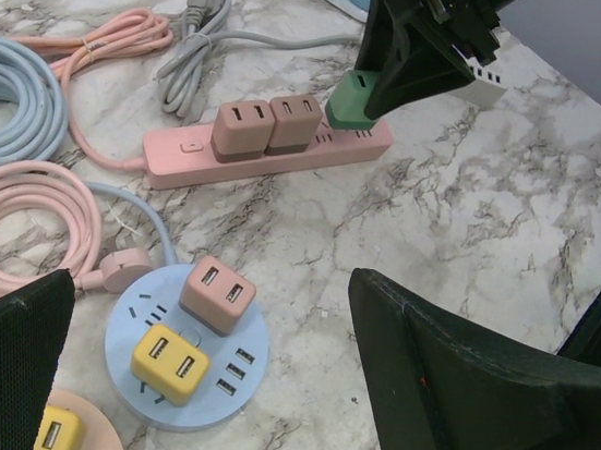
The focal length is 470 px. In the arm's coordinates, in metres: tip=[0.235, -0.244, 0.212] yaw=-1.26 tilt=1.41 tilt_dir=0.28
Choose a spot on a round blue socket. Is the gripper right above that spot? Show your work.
Round blue socket: pixel (147, 306)
Going straight down, the gripper lands at: (173, 371)
Offset right in the picture: about -0.016 m
Offset up in the picture: about 0.051 m
Picture right, in the arm's axes = (cos(yaw), sin(yaw)) = (cos(-1.26), sin(-1.26)) = (0.306, -0.952)
Picture up, in the arm's axes = (-sin(yaw), cos(yaw)) = (0.952, 0.306)
Move = offset right * picture right + offset up * picture up = -0.016 * (0.306, -0.952) + 0.051 * (0.952, 0.306) = (0.044, 0.031) m
Goal = tip + move = (0.235, -0.244) + (0.044, 0.031) = (0.279, -0.213) m
Length of the move = sqrt(0.044^2 + 0.031^2) = 0.054 m
Lined up (within 0.02 m)? 0.054 >= 0.02, so no
